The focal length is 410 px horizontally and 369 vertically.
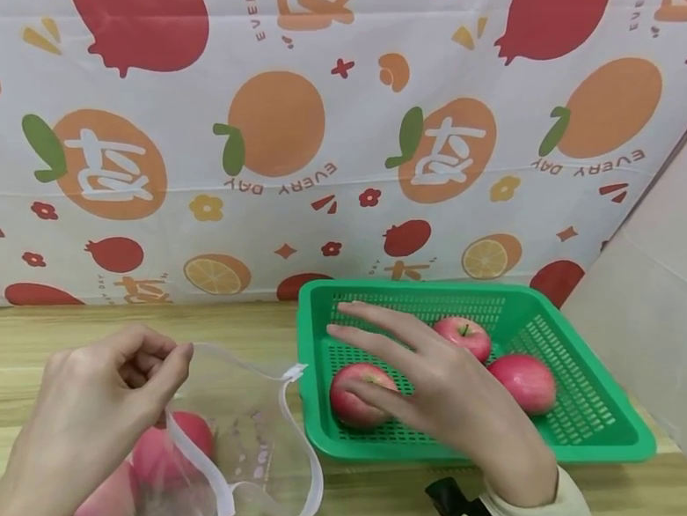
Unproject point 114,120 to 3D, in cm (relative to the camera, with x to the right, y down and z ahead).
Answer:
(-23.9, -16.0, 40.5)

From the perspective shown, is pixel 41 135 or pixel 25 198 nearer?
pixel 41 135

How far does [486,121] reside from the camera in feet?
1.77

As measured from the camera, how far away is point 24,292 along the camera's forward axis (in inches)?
22.03

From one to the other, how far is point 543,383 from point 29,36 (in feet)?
2.22

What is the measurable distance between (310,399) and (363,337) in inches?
6.02

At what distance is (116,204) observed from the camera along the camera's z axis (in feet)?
1.56

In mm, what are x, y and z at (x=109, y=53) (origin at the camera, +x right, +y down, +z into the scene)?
(-217, -212, 359)

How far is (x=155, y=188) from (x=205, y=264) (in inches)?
6.01

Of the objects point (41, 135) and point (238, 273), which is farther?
point (238, 273)

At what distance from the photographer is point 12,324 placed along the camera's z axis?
0.56m

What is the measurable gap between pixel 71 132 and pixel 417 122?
1.264 feet

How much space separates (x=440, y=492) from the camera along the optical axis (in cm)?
35.6

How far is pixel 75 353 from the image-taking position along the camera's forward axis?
0.21 m

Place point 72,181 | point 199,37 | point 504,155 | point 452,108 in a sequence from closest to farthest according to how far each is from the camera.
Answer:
point 199,37
point 72,181
point 452,108
point 504,155

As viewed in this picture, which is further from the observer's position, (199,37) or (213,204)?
(213,204)

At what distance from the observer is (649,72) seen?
541 mm

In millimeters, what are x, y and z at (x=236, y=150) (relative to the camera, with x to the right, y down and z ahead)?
(-122, -135, 460)

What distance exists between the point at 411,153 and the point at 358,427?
37.7 cm

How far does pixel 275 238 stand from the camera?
573 millimetres

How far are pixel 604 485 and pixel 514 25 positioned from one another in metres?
0.57

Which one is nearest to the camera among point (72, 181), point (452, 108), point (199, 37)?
point (199, 37)

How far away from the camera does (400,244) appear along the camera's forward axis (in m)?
0.65
